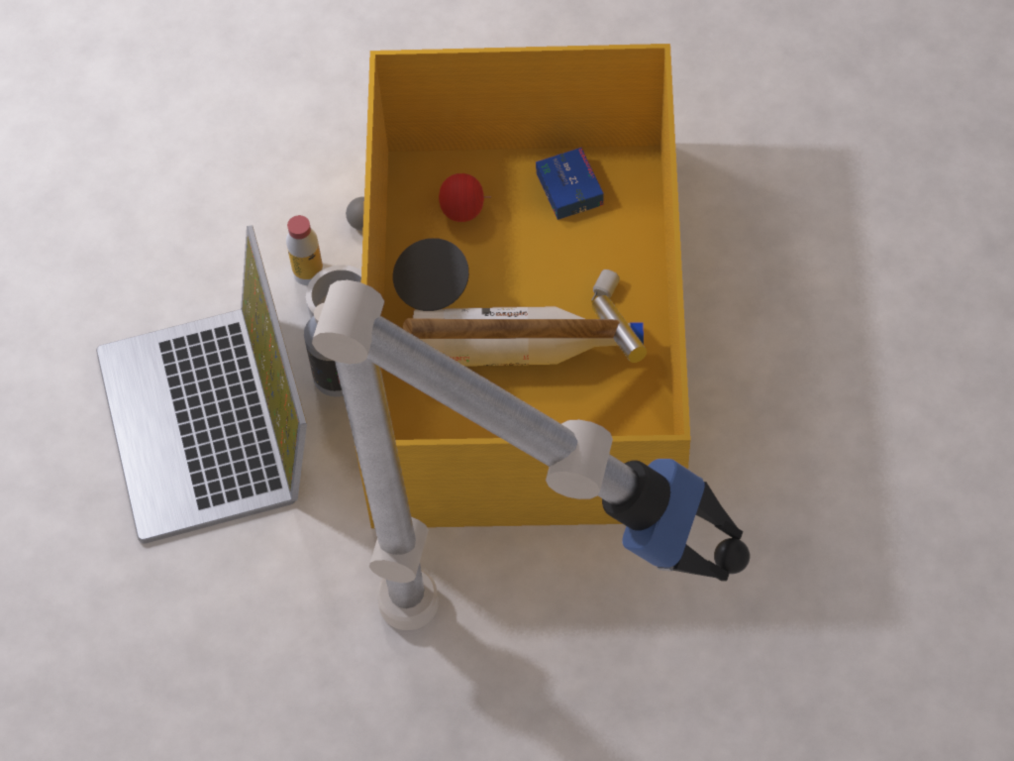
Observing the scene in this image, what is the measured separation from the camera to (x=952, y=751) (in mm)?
2615

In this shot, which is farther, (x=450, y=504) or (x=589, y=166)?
(x=589, y=166)

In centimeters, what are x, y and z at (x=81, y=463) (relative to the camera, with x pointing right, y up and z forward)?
(-55.7, -10.8, 285.6)

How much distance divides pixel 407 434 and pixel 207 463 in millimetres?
263

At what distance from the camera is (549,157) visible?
3075mm

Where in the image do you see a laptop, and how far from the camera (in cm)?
(207,415), 287.0 cm

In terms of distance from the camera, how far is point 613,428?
112.24 inches

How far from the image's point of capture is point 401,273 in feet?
9.48

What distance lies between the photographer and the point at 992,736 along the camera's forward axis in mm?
2622

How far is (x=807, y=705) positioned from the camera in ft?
8.70

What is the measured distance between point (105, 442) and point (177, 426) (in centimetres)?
9.8

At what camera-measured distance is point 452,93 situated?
2.98 m

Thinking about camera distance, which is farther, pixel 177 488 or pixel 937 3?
pixel 937 3

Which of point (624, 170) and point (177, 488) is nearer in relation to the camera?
point (177, 488)

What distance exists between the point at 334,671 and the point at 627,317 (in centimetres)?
62.9

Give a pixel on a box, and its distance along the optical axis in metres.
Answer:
[569, 183], 3.015 metres

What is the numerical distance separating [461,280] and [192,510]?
0.46m

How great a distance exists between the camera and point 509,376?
2.90m

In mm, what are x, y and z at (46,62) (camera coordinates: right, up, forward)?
(-676, 465, 3196)
